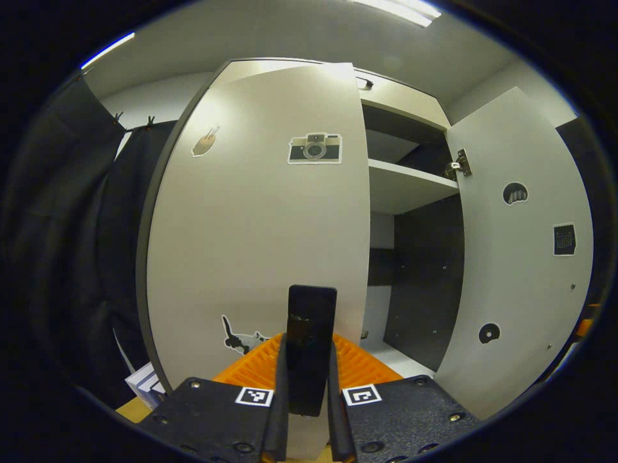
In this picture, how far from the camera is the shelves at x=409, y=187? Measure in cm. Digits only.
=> 33
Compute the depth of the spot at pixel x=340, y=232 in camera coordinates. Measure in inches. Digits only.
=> 7
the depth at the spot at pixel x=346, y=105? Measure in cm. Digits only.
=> 22
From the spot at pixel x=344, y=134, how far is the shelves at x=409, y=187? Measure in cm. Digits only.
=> 19
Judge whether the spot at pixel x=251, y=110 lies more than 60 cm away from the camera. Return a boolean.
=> False
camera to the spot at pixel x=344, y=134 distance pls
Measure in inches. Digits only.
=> 8
